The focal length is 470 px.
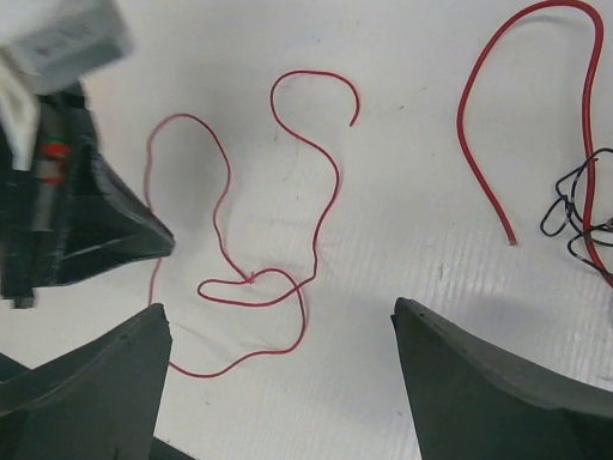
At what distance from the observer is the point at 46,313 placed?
0.396 m

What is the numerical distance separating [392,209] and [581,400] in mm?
228

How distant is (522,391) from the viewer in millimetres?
77

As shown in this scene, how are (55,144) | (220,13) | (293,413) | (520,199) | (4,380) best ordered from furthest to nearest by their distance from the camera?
(4,380)
(220,13)
(293,413)
(520,199)
(55,144)

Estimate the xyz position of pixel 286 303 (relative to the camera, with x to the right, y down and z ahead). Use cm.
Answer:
(-1.4, 4.9, 31.2)

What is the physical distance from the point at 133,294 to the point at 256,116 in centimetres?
16.7

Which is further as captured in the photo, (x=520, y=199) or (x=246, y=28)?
(x=246, y=28)

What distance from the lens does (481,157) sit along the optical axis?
0.280m

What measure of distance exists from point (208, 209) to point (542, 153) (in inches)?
8.70

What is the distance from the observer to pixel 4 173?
0.194 metres

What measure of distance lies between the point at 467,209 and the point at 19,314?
1.280 ft

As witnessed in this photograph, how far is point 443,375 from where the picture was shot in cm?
10.5

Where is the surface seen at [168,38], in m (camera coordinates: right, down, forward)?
(-0.114, -0.157, 0.386)

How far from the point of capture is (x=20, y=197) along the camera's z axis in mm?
189

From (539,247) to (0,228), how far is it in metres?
0.272

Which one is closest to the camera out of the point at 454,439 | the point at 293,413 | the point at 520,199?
the point at 454,439

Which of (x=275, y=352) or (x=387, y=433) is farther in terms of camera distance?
(x=275, y=352)

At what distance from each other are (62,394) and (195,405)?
27.1 cm

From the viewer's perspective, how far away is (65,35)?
162mm

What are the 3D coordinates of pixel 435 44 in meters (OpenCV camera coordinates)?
(0.080, -0.116, 0.301)

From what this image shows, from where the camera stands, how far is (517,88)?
27.9 centimetres

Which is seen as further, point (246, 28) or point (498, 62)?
point (246, 28)

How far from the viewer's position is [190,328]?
33.6cm
